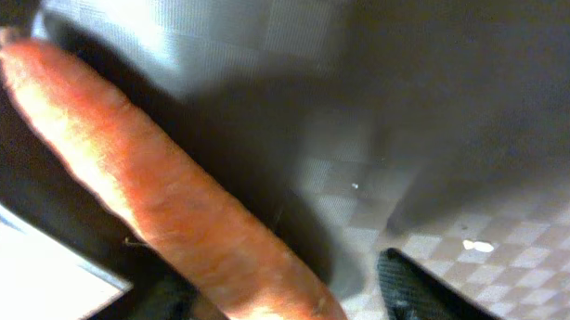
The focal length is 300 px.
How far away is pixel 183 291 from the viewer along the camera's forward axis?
0.08m

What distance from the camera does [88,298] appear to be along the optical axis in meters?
0.12

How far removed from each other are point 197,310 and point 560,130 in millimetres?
120

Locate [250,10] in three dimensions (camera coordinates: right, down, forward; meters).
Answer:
(-0.007, -0.030, 0.060)

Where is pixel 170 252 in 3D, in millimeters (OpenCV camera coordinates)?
(-27, 22, 71)

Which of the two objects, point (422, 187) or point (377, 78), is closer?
point (377, 78)

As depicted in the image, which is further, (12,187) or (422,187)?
(422,187)

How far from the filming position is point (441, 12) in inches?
2.48

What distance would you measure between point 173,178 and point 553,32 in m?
0.09

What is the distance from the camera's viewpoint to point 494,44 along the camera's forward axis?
6.8cm

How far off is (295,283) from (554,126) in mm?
83

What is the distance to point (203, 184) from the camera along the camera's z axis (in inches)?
2.92

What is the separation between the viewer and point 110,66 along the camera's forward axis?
64 millimetres

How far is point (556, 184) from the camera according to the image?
0.10m

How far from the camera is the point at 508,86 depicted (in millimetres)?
74

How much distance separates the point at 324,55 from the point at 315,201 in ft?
0.14

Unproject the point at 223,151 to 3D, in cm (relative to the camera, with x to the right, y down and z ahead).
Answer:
(-1.6, -0.2, 7.9)

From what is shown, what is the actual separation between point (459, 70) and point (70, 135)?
88mm

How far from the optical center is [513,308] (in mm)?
143

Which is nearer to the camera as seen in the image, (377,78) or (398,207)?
(377,78)

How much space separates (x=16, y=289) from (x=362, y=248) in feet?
0.42
